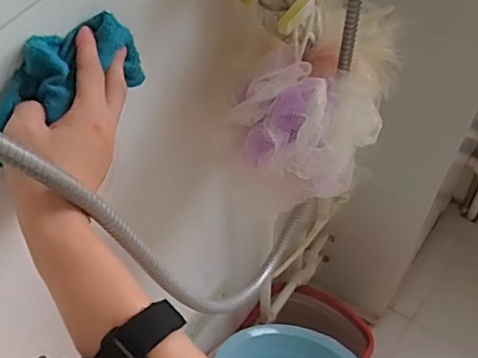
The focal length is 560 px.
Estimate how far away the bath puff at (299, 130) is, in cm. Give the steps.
Edges: (233, 109), (353, 175)
Actual size ≈ 13.1 cm
Apparent size = √((353 − 233)² + (175 − 109)²) = 137 px
Distance from the camera = focal length × actual size ÷ apparent size = 560 × 13.1 ÷ 137 = 53.5 cm
